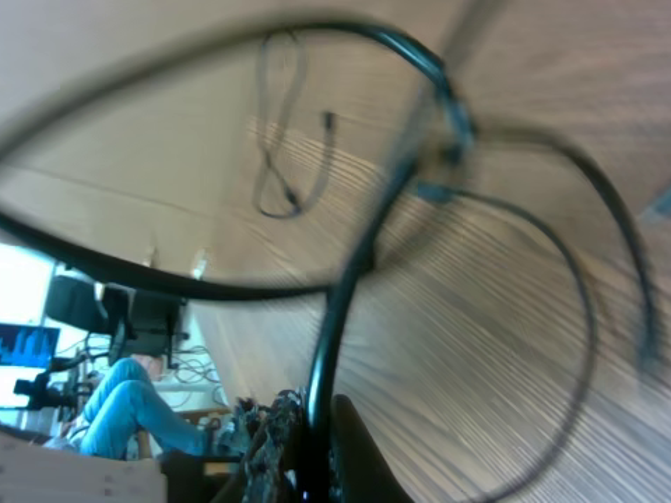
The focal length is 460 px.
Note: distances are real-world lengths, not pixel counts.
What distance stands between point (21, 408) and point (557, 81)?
9.851 feet

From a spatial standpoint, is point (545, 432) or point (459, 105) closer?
point (545, 432)

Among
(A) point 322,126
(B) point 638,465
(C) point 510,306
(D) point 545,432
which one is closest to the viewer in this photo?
(B) point 638,465

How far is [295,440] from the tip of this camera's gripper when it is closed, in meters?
0.024

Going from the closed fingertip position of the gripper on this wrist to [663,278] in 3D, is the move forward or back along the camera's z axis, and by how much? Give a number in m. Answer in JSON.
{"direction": "forward", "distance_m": 0.152}

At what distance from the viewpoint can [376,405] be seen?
1.373 feet

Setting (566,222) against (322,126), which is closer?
(566,222)

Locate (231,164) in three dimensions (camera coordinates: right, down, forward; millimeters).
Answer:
(-218, -182, 941)

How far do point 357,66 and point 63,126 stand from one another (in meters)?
0.556

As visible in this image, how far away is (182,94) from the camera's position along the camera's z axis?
85.6 cm

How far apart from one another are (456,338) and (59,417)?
2.810m

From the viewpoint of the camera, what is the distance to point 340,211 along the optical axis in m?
0.540

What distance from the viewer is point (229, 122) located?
0.911 metres

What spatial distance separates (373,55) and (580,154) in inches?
12.65

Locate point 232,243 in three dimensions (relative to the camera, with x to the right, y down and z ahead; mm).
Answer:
(-190, -14, 835)

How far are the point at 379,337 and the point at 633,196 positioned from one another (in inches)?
9.55

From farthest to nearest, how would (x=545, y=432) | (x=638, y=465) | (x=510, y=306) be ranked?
(x=510, y=306) > (x=545, y=432) > (x=638, y=465)

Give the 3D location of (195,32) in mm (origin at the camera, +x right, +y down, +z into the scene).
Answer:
(-261, -406, 829)

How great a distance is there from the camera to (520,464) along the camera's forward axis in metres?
0.294

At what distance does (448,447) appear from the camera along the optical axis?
1.126ft

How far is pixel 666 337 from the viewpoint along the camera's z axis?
24.1cm

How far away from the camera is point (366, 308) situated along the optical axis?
1.511 feet

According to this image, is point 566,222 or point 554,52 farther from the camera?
point 554,52

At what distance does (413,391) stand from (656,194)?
0.749ft

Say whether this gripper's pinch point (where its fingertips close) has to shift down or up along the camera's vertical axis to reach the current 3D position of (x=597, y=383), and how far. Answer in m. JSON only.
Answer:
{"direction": "down", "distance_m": 0.042}

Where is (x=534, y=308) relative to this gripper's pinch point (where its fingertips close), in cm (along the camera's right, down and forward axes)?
(13.6, 0.4, 21.2)

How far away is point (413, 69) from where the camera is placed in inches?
18.68
